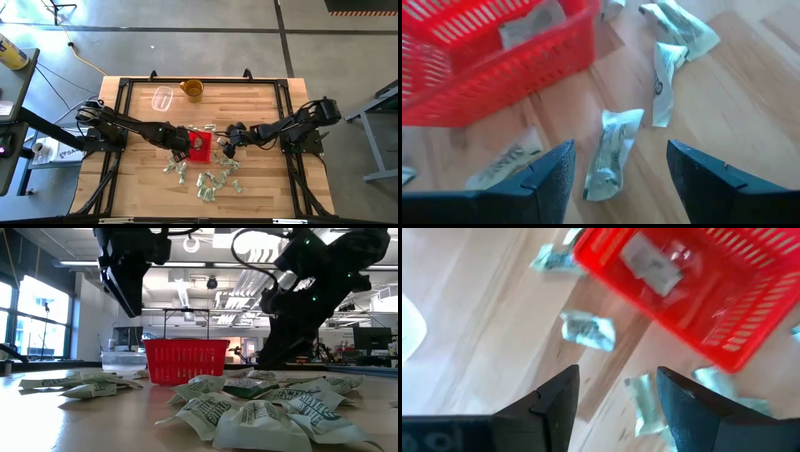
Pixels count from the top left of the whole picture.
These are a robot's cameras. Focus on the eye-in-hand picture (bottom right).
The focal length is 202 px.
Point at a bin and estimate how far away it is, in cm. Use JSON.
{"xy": [693, 308], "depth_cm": 19.7}
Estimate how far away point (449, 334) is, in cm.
23.0
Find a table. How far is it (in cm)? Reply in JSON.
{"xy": [483, 340], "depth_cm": 22.6}
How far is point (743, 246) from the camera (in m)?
0.18
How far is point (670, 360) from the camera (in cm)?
20.4
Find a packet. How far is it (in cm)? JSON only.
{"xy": [652, 269], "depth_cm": 20.2}
